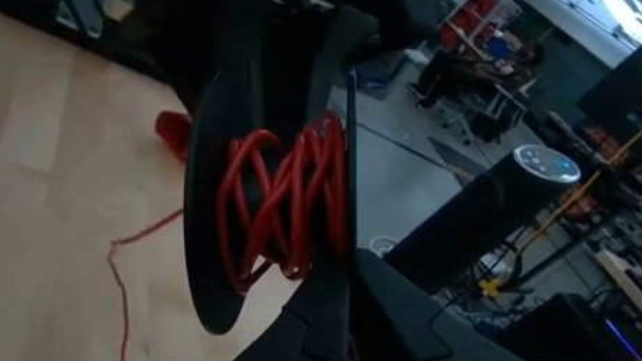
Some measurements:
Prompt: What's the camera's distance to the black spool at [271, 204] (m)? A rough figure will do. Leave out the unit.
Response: 0.1

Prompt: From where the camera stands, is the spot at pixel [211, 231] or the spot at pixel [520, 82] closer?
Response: spot at pixel [211, 231]

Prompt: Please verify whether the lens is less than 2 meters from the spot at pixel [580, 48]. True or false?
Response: False.

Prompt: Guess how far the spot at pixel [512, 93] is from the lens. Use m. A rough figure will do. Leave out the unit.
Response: 4.7

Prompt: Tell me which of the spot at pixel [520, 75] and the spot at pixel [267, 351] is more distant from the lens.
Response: spot at pixel [520, 75]

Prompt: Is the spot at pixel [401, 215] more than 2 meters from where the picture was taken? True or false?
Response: True.

